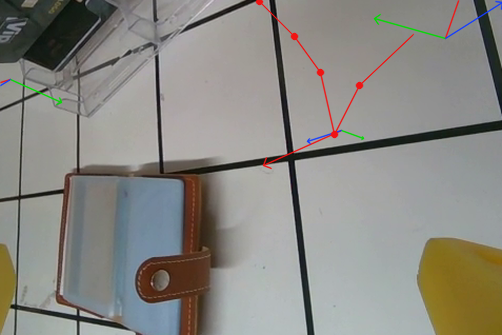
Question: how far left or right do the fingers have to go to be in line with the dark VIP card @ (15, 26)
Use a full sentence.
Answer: The lateral offset of the dark VIP card @ (15, 26) from the gripper fingertips is 13.2 cm left.

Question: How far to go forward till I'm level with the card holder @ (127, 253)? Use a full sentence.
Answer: For the fingertips to be even with the card holder @ (127, 253), the arm must advance 13.7 cm.

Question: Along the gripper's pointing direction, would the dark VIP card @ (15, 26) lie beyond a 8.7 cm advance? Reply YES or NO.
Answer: YES

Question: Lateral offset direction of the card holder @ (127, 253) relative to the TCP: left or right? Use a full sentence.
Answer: Relative to the end effector, the card holder @ (127, 253) falls on the left.

